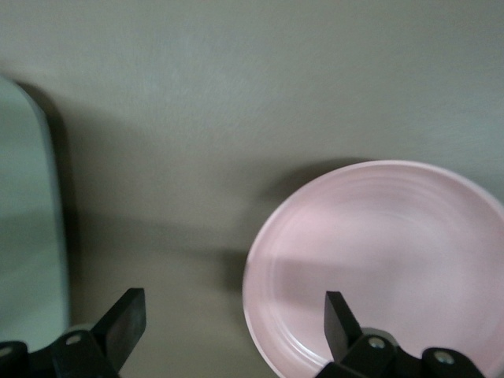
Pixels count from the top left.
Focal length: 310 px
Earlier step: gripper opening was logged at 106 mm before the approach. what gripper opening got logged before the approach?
106 mm
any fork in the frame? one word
No
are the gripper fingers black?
yes, they're black
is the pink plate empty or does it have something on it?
empty
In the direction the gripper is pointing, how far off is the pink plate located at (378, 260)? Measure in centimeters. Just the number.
7.3
